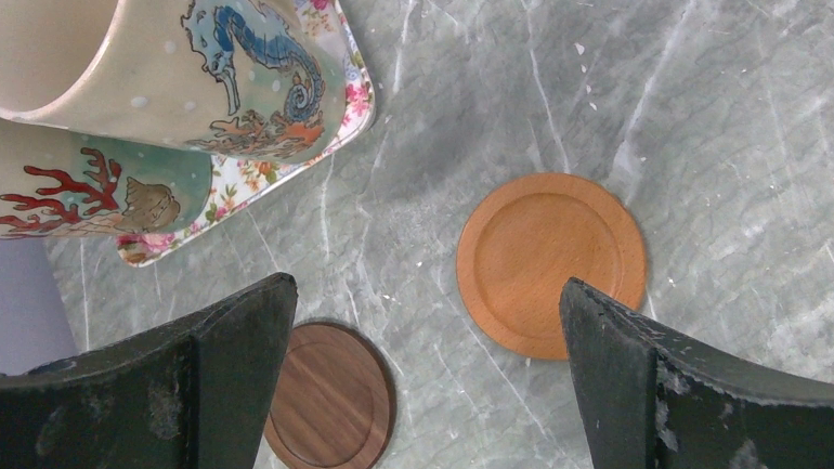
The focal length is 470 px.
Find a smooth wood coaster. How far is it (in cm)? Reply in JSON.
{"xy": [551, 231], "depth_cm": 22.5}
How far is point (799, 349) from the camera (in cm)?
19.3
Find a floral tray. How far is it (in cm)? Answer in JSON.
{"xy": [245, 179], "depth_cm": 29.6}
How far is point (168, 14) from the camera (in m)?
0.154
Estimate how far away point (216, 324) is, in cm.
10.0
